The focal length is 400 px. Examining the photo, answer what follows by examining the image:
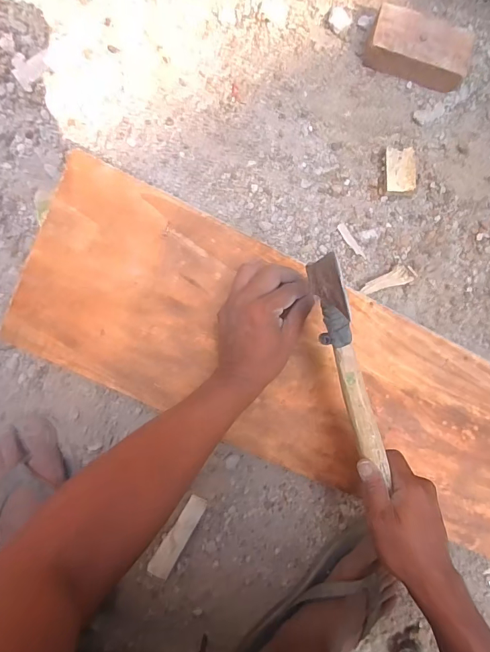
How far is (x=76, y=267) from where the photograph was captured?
0.485 meters

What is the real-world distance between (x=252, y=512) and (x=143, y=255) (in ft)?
1.110

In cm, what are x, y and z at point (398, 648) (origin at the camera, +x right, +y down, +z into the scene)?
(21.2, 44.5, 48.7)

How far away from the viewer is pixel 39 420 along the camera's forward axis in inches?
19.37

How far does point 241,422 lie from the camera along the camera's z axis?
18.89 inches

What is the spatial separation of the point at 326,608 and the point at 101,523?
322mm

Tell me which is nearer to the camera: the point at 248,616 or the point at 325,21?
the point at 248,616

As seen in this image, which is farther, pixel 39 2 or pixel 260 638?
pixel 39 2

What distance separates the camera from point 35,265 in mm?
492

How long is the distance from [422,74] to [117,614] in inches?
30.44

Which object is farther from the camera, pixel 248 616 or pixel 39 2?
pixel 39 2

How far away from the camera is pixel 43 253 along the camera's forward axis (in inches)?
19.28

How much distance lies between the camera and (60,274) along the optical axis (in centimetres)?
48.8

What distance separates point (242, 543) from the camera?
0.495 metres

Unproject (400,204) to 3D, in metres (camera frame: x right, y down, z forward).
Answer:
(0.210, -0.155, 0.520)

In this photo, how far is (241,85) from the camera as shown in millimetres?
534

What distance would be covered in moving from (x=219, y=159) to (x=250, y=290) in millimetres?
196

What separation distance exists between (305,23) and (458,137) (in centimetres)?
24.3

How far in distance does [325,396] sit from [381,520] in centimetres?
16.1

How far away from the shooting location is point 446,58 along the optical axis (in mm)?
498

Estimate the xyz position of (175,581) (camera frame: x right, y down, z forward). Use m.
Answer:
(-0.082, 0.324, 0.493)
